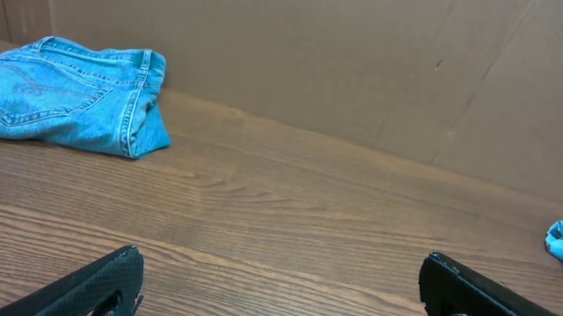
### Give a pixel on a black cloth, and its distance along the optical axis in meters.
Not in view

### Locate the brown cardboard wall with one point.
<356, 69>

